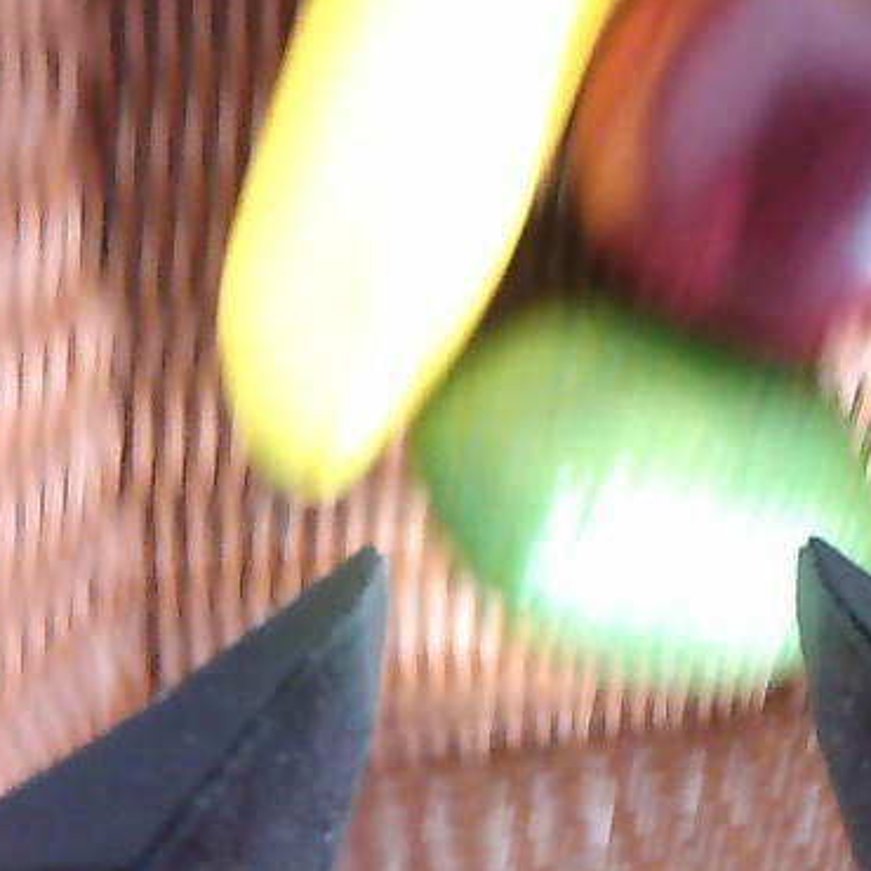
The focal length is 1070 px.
If the dark reddish-purple fruit at (x=813, y=140) and the banana traded places in a tray, with the banana moving to where the dark reddish-purple fruit at (x=813, y=140) is, which way in the image would the banana move, right or left?
A) right B) left
Answer: A) right
Suppose the camera faces due south. Is the dark reddish-purple fruit at (x=813, y=140) on the east or west side of the avocado?
A) east B) west
Answer: B) west
A crop window starts centred on the image; to bring it closer to the avocado, should it slide left or right?
A) right B) left
Answer: A) right
Scanning the photo from top to bottom, do you reach the dark reddish-purple fruit at (x=813, y=140) before the avocado?
A) yes B) no
Answer: A) yes
